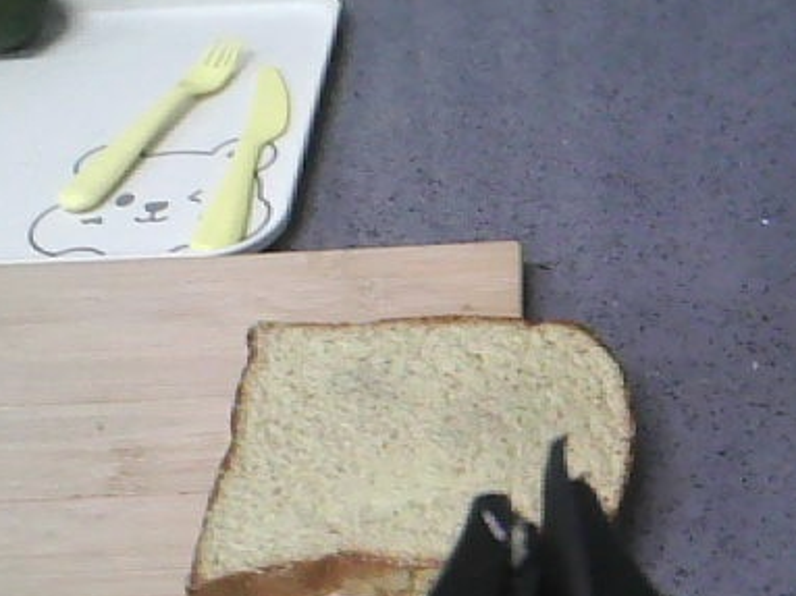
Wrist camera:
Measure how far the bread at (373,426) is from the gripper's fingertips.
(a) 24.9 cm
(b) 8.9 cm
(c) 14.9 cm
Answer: (a)
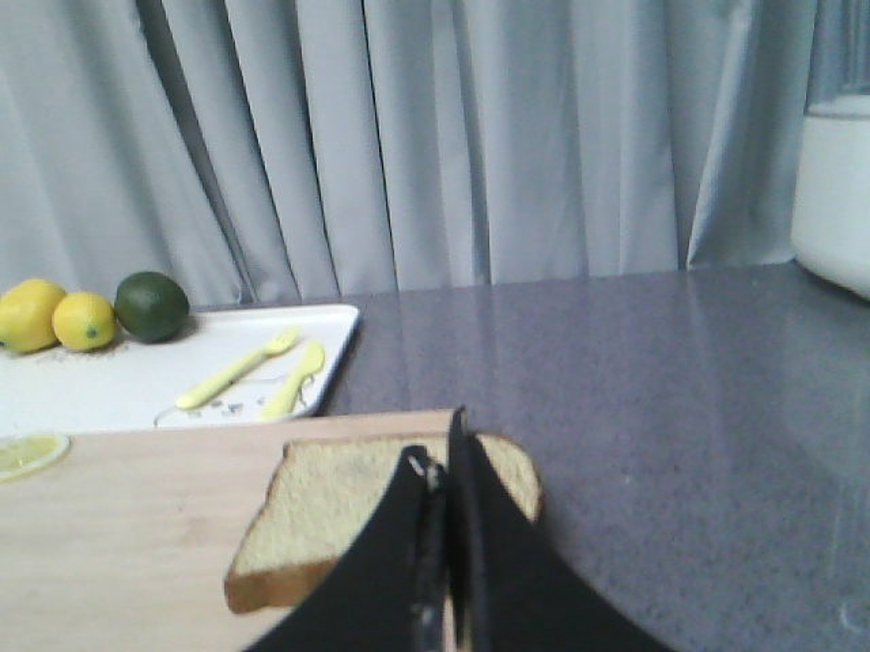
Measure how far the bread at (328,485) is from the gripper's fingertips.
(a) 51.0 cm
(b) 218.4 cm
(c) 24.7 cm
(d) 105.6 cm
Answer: (c)
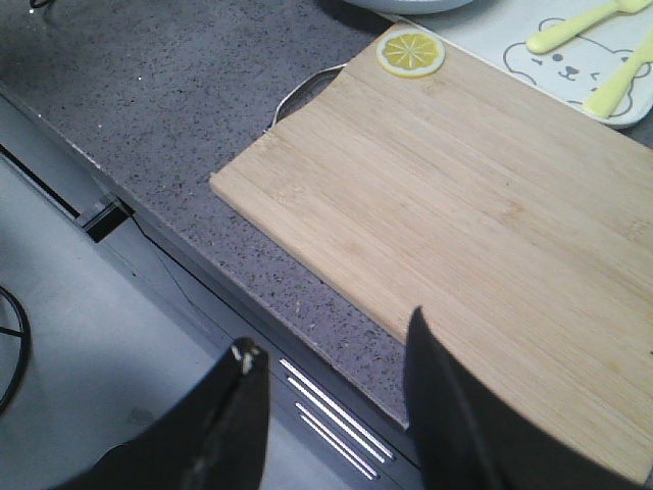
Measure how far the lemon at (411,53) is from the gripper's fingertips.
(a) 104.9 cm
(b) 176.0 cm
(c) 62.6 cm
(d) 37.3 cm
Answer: (d)
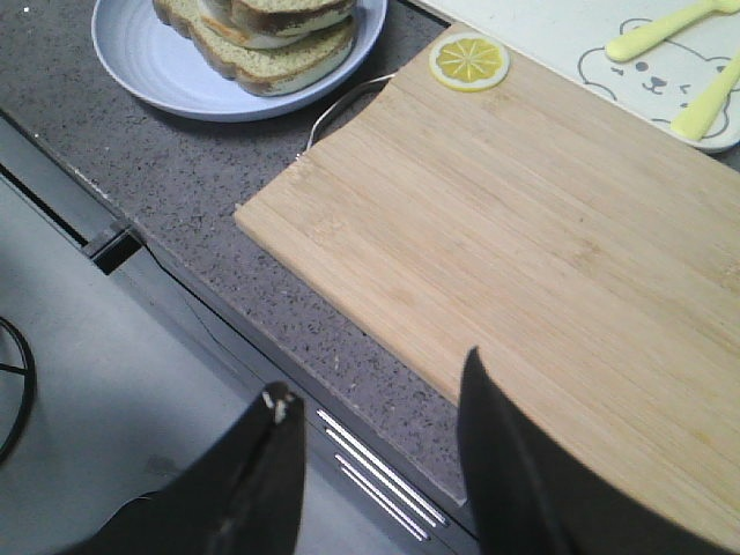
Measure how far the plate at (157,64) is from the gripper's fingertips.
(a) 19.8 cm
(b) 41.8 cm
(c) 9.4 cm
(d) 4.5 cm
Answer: (b)
